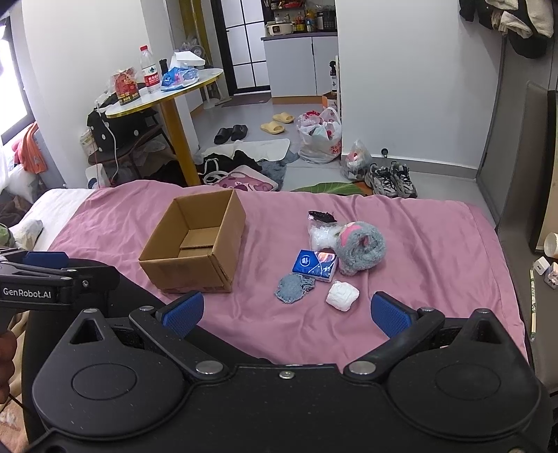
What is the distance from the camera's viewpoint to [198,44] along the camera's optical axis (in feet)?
7.805

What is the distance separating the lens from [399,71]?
42.34 inches

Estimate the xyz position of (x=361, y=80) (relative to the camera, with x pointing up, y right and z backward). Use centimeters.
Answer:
(80.1, 40.2, -118.5)

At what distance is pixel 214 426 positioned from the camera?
0.038 meters

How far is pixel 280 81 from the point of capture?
2302 mm

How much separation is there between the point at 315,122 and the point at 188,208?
1.103m

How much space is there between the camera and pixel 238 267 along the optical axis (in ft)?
1.635

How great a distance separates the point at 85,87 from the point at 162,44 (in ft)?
1.900

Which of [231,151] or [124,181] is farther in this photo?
[231,151]

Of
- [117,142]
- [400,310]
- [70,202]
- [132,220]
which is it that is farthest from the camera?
[117,142]

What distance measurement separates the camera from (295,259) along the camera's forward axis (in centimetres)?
49.9

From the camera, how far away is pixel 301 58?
6.817 feet

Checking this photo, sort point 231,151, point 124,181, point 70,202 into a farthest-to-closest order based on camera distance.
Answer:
point 231,151
point 124,181
point 70,202

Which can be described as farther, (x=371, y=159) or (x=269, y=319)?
(x=371, y=159)

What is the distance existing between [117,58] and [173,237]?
1.474m

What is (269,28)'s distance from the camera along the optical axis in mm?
1949

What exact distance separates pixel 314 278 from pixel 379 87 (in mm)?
1206

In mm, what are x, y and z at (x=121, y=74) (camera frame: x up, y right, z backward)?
(617, -651, -734)

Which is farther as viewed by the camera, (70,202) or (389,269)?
(70,202)

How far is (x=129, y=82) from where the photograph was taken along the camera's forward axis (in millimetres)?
785

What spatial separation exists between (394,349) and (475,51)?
1531 mm

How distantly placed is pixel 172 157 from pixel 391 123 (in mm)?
1408

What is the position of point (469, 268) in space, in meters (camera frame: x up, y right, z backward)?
(-0.072, 0.344, -0.399)
